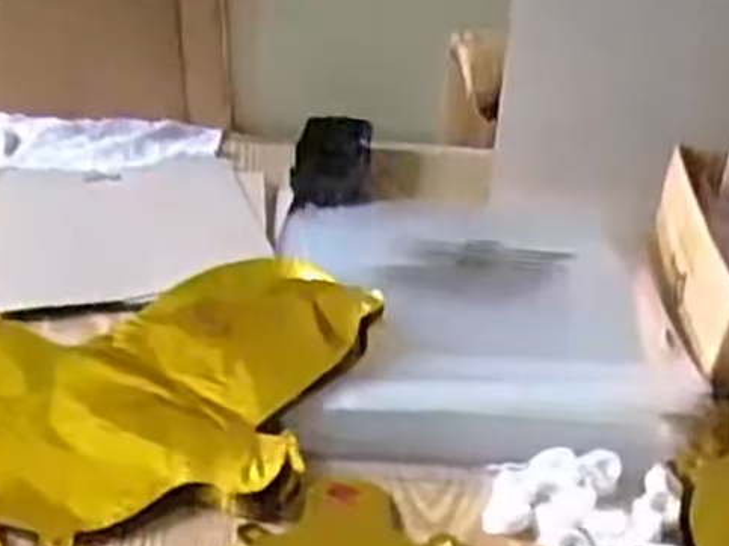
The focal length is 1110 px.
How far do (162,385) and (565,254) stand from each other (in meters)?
0.321

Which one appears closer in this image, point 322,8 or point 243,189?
point 243,189

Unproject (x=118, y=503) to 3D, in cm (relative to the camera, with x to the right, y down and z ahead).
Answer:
(-12.1, 11.3, 53.2)

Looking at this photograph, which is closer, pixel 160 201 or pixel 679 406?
pixel 679 406

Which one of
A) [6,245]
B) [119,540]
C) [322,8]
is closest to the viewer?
[119,540]

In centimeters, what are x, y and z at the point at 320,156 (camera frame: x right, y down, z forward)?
(-3.5, -9.0, 85.9)

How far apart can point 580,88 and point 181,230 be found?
12.54 inches

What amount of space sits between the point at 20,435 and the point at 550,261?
39.2 cm

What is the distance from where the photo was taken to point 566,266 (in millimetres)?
790

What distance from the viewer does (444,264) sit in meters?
0.781

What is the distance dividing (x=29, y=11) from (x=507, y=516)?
0.605 meters

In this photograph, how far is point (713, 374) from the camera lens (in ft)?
2.153

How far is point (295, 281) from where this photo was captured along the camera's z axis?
2.235ft

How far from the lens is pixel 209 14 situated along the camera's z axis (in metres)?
0.890

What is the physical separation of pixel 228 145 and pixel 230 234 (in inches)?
5.74

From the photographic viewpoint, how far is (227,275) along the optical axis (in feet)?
2.305

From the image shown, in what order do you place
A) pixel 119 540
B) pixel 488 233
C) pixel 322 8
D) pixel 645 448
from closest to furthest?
1. pixel 119 540
2. pixel 645 448
3. pixel 488 233
4. pixel 322 8

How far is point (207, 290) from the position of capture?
69.4 cm

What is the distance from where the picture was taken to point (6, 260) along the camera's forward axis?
2.353 ft

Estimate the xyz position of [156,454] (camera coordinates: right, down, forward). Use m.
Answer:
(-0.107, 0.093, 0.559)

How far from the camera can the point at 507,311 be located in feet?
2.482

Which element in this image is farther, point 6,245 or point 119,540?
point 6,245

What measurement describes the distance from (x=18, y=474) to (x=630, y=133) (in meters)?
0.534
